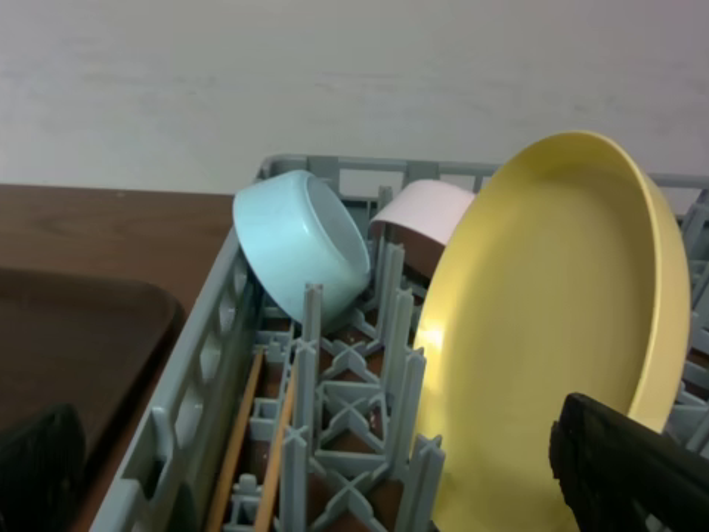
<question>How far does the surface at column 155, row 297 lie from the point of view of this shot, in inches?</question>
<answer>roughly 15.5 in</answer>
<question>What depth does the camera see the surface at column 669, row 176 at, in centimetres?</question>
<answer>roughly 47.5 cm</answer>
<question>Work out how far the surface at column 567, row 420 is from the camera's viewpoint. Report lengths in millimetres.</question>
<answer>roughly 95 mm</answer>
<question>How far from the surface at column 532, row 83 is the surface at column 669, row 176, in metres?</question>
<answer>roughly 0.177 m</answer>
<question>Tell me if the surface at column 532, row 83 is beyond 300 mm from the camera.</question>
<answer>yes</answer>
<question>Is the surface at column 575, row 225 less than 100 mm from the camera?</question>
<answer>no</answer>
